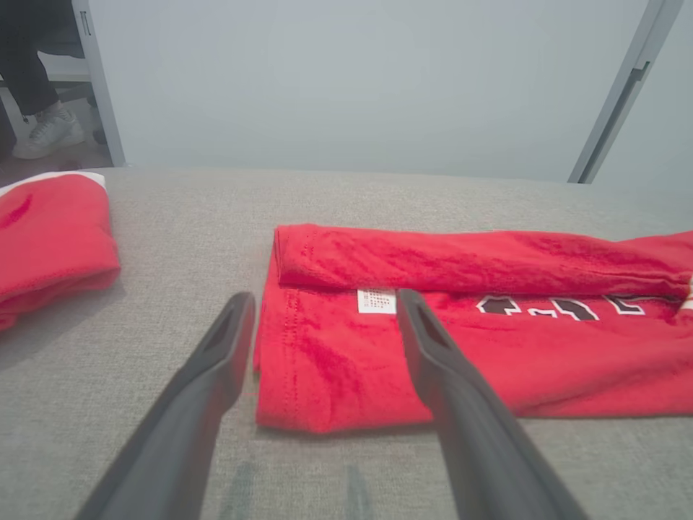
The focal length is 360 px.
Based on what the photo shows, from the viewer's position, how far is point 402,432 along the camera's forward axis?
170 mm

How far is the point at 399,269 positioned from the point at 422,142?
55.7 centimetres

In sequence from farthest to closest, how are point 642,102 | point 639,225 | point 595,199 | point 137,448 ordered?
point 642,102
point 595,199
point 639,225
point 137,448

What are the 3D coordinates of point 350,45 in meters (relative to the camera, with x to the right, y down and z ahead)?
(0.008, -0.370, 0.602)

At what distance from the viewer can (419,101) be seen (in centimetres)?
67.4

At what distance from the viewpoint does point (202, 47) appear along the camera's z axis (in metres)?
0.575

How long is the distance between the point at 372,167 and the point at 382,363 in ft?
2.007

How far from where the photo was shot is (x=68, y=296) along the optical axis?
0.699 feet

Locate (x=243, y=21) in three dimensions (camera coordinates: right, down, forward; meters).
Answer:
(-0.167, -0.391, 0.560)

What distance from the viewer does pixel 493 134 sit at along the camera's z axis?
73.1cm

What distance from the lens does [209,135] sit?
66.4 cm

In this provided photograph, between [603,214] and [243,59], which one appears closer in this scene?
[603,214]

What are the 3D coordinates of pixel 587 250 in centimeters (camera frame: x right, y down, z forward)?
(17.5, -0.7, 26.3)

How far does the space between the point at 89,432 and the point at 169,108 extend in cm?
62.6

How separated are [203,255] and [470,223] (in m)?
0.228

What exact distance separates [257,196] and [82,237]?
0.166 metres

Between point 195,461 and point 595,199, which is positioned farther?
point 595,199

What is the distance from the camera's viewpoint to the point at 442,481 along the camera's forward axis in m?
0.158

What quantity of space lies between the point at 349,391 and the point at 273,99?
604 mm

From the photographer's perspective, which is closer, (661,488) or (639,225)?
(661,488)

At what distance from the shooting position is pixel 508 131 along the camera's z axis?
2.391ft

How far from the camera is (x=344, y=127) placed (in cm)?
68.8

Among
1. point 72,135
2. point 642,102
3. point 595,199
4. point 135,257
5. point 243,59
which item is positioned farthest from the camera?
point 72,135
